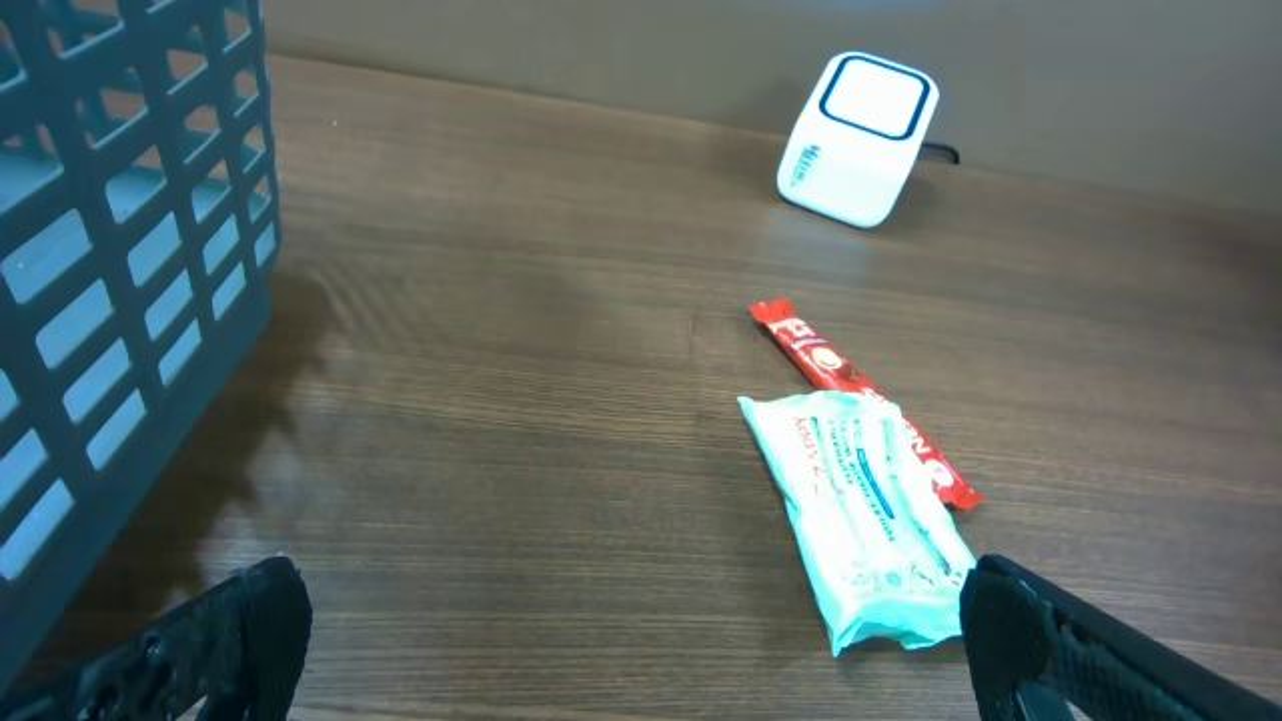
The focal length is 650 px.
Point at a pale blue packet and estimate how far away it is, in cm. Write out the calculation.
Location: (888, 559)
Edges: (823, 390), (918, 645)
Apparent span = √((918 − 823)² + (645 − 390)²) = 272 px
Physical span ≈ 11.6 cm
Depth = focal length × physical span / apparent span = 650 × 11.6 / 272 = 27.7 cm
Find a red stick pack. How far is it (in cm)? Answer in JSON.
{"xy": [826, 367], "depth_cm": 35.2}
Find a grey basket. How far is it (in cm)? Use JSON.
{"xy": [141, 209], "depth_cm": 19.1}
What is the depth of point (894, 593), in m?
0.242
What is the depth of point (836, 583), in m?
0.242
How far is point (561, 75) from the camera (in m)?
0.568
